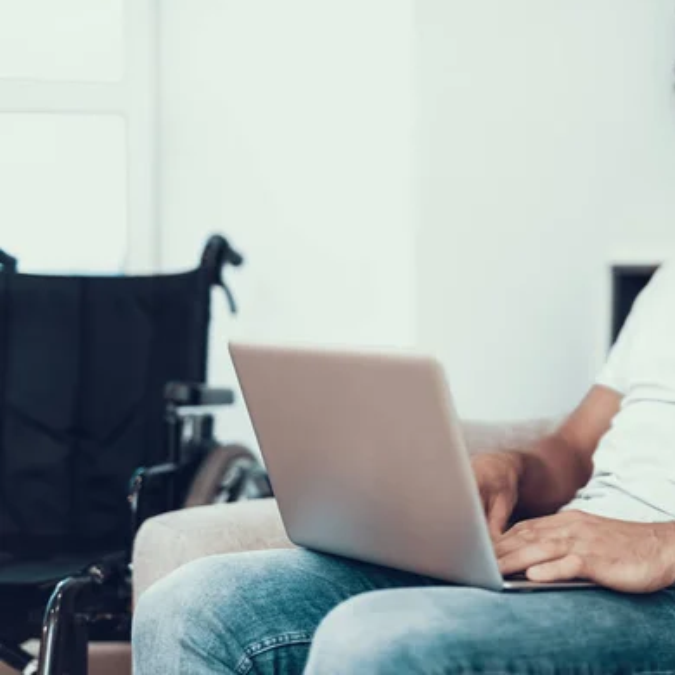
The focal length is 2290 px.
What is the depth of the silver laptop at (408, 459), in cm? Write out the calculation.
Endpoints: (230, 343), (587, 584)
Physical size ≈ 41.1 cm
Size in the image = √((587 - 230)² + (584 - 343)²) = 431 px
Depth = focal length · physical size / size in the image = 2290 · 41.1 / 431 = 218.4 cm
